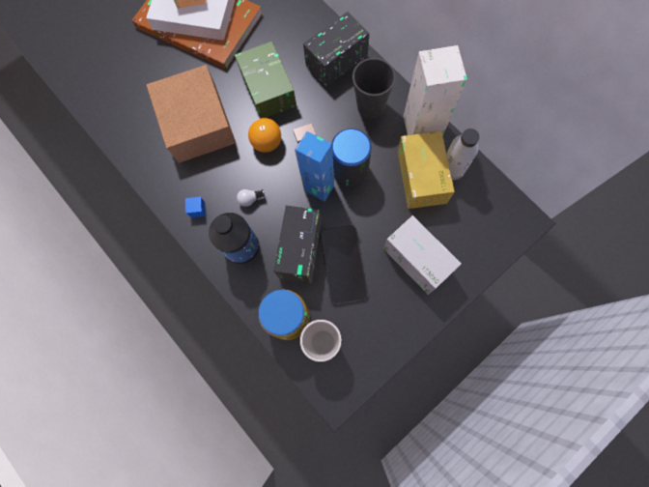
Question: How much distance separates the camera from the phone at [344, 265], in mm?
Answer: It's about 900 mm away.

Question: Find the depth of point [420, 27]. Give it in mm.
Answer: I'd say 1139 mm.

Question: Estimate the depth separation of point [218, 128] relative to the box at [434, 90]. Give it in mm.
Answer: 137 mm farther.

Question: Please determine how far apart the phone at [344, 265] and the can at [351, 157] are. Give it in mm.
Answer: About 205 mm.

